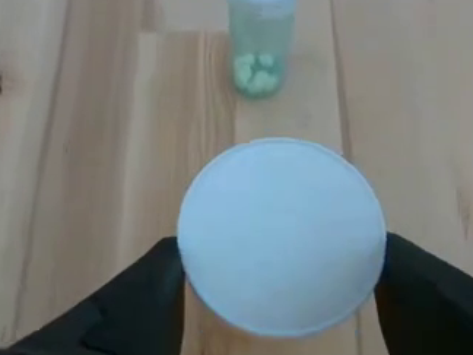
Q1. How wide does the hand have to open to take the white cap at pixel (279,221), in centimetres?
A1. About 4.3 centimetres.

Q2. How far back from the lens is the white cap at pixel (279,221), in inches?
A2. About 3.9 inches.

